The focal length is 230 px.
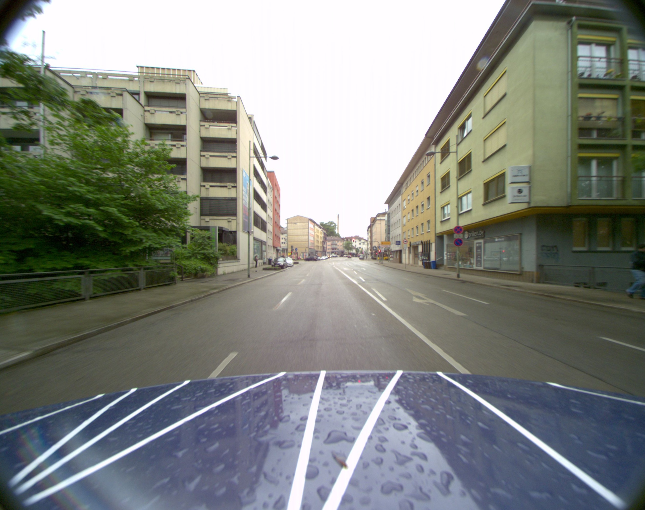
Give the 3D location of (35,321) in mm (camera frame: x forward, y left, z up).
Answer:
(5587, 7111, -1585)

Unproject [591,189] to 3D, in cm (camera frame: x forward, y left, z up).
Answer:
(1100, -1299, 332)

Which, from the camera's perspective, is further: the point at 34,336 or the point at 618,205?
the point at 618,205

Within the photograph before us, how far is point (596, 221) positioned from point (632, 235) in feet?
7.65

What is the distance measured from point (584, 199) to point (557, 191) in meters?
1.82

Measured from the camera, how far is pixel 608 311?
6.61m

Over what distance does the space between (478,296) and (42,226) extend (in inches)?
703

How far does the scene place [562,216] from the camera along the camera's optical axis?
11.9m

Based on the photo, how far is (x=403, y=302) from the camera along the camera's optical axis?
25.8ft

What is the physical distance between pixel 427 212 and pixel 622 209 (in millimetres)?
18434

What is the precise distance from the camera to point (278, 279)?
56.1 feet

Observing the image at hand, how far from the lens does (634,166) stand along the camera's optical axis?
7070mm

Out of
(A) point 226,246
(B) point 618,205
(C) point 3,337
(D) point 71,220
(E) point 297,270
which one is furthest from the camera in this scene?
(E) point 297,270

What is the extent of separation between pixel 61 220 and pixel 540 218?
20.6m

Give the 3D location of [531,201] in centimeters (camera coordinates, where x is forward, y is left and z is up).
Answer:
(1088, -997, 270)

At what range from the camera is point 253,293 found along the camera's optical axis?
10.3m

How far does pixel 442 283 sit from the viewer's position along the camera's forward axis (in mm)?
13715

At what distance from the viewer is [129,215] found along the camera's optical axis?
10.5 metres

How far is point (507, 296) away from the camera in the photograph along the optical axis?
9525 mm

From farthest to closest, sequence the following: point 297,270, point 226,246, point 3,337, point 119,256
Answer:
point 297,270
point 226,246
point 119,256
point 3,337

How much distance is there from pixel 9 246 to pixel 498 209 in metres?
22.0

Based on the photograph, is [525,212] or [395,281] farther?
[395,281]

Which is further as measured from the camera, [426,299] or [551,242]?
[551,242]
